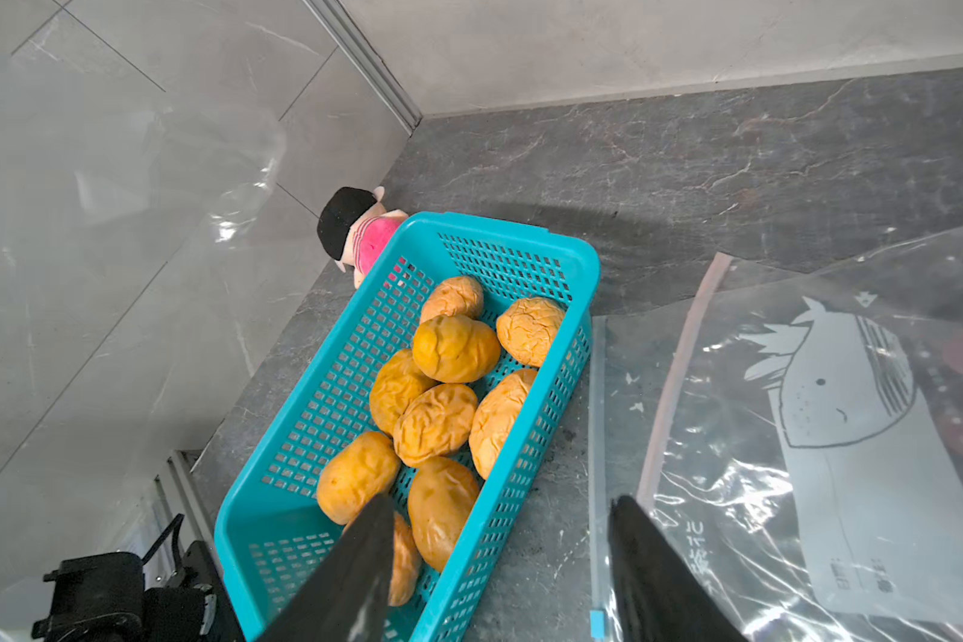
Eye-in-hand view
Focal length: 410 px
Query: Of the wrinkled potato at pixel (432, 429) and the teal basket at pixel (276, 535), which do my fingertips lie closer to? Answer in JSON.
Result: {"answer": "wrinkled potato"}
